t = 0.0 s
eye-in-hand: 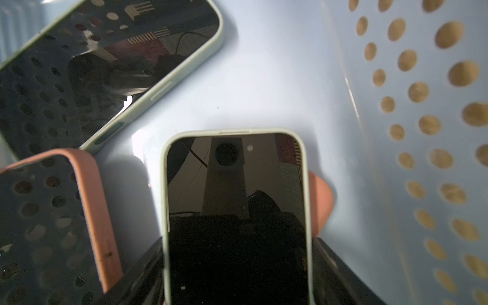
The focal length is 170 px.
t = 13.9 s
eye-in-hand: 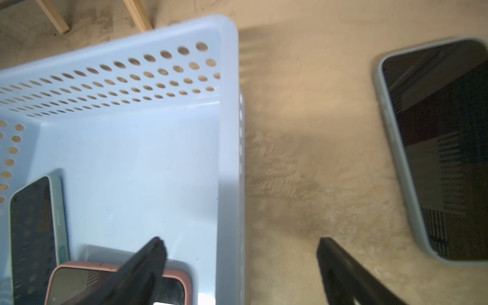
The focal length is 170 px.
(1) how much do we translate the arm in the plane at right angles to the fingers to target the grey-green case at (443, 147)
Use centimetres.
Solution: 15 to the right, 3 up
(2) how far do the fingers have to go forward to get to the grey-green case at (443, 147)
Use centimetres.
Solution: 5
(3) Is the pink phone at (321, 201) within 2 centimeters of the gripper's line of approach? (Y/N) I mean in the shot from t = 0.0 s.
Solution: N
